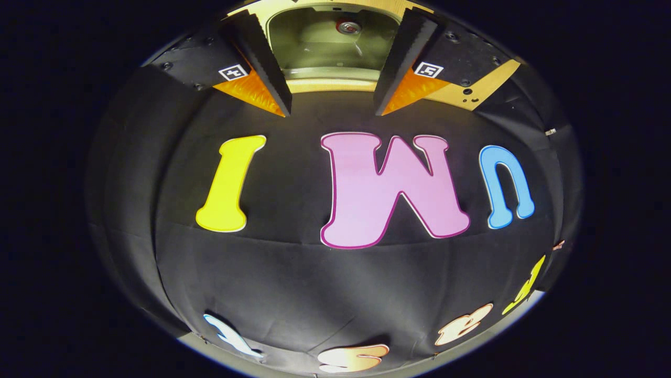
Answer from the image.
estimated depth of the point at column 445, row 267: 269 millimetres
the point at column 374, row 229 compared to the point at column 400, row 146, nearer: the point at column 374, row 229
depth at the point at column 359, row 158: 372 millimetres
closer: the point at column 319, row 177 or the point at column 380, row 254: the point at column 380, row 254
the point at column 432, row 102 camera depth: 516 millimetres
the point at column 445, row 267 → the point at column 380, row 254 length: 169 millimetres
